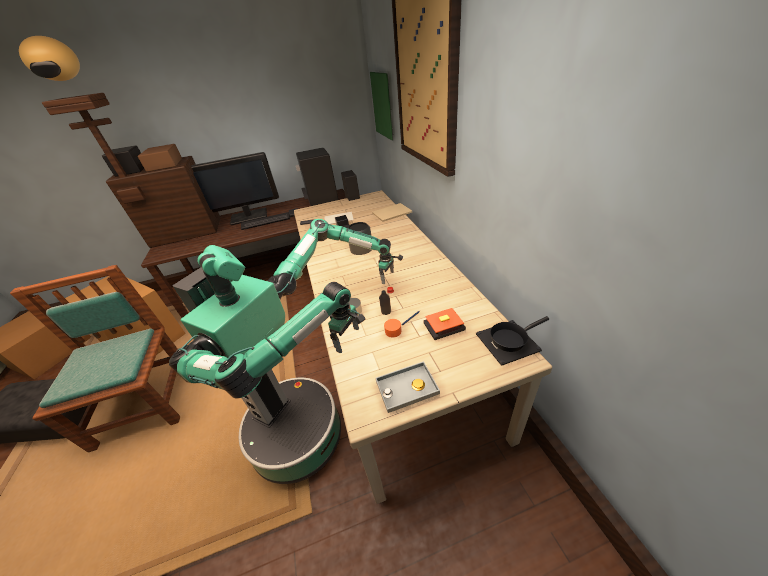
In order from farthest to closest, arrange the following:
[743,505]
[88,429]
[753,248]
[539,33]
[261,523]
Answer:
1. [88,429]
2. [261,523]
3. [539,33]
4. [743,505]
5. [753,248]

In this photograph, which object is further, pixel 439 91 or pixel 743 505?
pixel 439 91

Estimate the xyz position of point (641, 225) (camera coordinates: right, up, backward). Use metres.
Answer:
(0.837, 0.203, -1.007)

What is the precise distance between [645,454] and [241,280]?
71.67 inches

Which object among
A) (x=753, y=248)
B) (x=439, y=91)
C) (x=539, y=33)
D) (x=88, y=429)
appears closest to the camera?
(x=753, y=248)

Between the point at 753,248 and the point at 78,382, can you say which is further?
the point at 78,382

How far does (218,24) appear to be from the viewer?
2.61 metres

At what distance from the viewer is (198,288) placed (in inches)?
49.43

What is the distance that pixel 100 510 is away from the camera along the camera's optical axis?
1804 millimetres

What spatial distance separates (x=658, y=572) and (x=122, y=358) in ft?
10.03

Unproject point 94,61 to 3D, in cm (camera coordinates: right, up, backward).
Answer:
(-234.1, 183.2, -250.3)

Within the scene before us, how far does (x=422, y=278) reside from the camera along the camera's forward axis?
2.00m

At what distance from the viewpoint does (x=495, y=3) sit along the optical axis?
1331 mm

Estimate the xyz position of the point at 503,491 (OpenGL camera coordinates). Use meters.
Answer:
(0.650, -1.106, -1.683)

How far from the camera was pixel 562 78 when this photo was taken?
3.707 feet

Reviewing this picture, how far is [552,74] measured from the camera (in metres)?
1.16

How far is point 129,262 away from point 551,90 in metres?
4.16

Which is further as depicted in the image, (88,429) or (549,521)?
(88,429)

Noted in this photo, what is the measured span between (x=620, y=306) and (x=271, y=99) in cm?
331.2

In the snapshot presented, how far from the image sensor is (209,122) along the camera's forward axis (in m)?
2.96

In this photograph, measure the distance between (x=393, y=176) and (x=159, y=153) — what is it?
2079mm

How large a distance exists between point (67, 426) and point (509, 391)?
2.81 metres

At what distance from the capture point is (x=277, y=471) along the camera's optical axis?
166.9 centimetres
